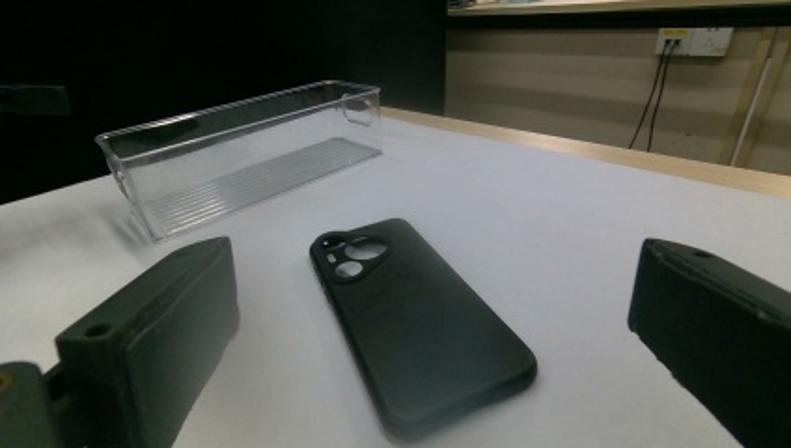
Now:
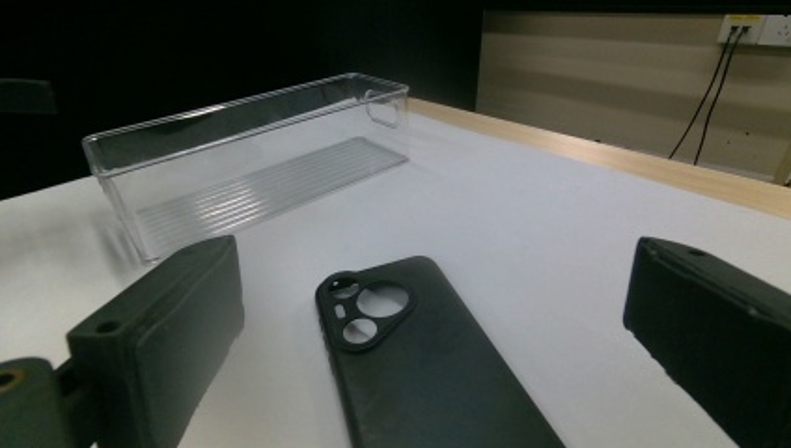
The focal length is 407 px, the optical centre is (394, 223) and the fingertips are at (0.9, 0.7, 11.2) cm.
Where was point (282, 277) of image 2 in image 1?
[279, 243]
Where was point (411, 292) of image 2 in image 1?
[389, 244]
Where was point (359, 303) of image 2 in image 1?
[346, 252]
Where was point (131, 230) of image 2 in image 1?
[144, 214]
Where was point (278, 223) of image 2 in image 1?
[271, 206]
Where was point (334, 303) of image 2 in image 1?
[326, 253]
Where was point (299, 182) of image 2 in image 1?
[287, 172]
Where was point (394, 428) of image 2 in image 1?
[384, 341]
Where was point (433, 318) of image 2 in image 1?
[409, 257]
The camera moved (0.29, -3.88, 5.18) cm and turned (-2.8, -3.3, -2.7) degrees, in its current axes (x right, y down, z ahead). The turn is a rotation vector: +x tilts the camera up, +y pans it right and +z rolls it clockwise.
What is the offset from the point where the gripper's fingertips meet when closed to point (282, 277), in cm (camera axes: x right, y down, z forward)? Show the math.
Same point in image 1: (279, 243)
Lens distortion: small
Corrected for the turn = (279, 243) rotated by (2.8, 3.3, 2.7) degrees = (304, 218)
Parallax in y = 218 - 277 = -59 px
Pixels from centre = 218 - 223 = -5 px
Depth = (focal length * move down - pixels from centre * move ahead) / parallax = (407 * (-3.88) - (-5) * 5.18) / (-59) = (-1579.16 - (-25.9)) / (-59) = -1553.26 / (-59) = 26.3 cm
Right of the camera = (x - centre x) * depth / focal length = (282 - 394) * 26.3 / 407 = -7.2 cm
Down from the camera = (y - centre y) * depth / focal length = (277 - 223) * 26.3 / 407 = 3.5 cm
From the fingertips = (right, down, depth) - fingertips = (-7.2, 3.5, 26.3) - (0.9, 0.7, 11.2) = (-8.1, 2.8, 15.1) cm
Would closing now pinch that exact spot? no
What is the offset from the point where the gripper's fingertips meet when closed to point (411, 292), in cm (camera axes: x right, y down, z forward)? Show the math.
Same point in image 1: (389, 244)
Lens distortion: small
Corrected for the turn = (389, 244) rotated by (2.8, 3.3, 2.7) degrees = (412, 224)
Parallax in y = 224 - 292 = -68 px
Pixels from centre = 224 - 223 = 1 px
Depth = (focal length * move down - pixels from centre * move ahead) / parallax = (407 * (-3.88) - 1 * 5.18) / (-68) = (-1579.16 - 5.18) / (-68) = -1584.34 / (-68) = 23.3 cm
Right of the camera = (x - centre x) * depth / focal length = (411 - 394) * 23.3 / 407 = 1.0 cm
Down from the camera = (y - centre y) * depth / focal length = (292 - 223) * 23.3 / 407 = 4.0 cm
From the fingertips = (right, down, depth) - fingertips = (1.0, 4.0, 23.3) - (0.9, 0.7, 11.2) = (0.1, 3.3, 12.1) cm
Would closing now pinch that exact spot? no
